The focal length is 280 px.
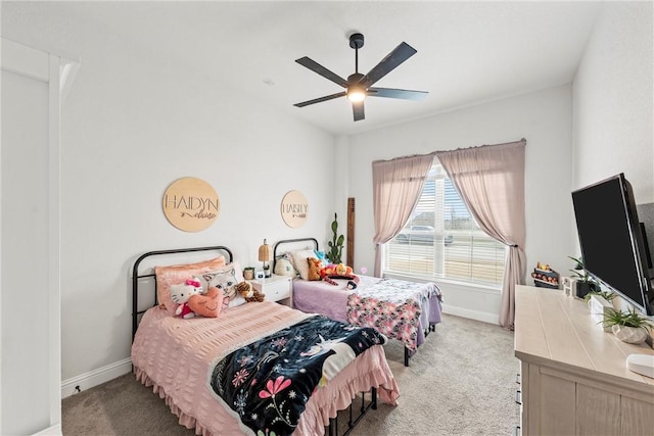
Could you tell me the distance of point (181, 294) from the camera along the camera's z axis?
236cm

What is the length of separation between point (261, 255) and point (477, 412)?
2538 millimetres

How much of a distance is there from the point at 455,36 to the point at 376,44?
651mm

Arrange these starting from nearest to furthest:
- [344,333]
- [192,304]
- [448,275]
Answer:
[344,333] → [192,304] → [448,275]

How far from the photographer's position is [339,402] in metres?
1.64

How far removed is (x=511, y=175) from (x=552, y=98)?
3.09ft

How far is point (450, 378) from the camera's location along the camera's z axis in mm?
2414

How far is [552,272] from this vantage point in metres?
3.09

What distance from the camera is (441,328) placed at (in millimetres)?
3477

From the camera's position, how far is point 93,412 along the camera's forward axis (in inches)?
77.2

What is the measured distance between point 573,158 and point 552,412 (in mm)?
3027

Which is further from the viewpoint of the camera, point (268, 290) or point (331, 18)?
point (268, 290)

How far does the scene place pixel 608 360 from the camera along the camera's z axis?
3.49 ft

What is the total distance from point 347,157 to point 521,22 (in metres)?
3.03

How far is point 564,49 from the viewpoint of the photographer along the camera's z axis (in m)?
2.51

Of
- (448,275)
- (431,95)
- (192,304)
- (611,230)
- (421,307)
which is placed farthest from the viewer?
(448,275)

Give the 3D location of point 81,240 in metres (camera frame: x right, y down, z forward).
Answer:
(-1.95, 0.18, 2.20)

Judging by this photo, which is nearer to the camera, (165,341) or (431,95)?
(165,341)

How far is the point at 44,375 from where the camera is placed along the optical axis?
0.67 metres

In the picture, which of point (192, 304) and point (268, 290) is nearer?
point (192, 304)

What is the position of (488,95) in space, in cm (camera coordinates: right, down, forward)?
(201, -152, 344)

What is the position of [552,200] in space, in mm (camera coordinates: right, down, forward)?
(2645, -204, 3248)

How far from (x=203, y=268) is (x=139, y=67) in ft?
6.42
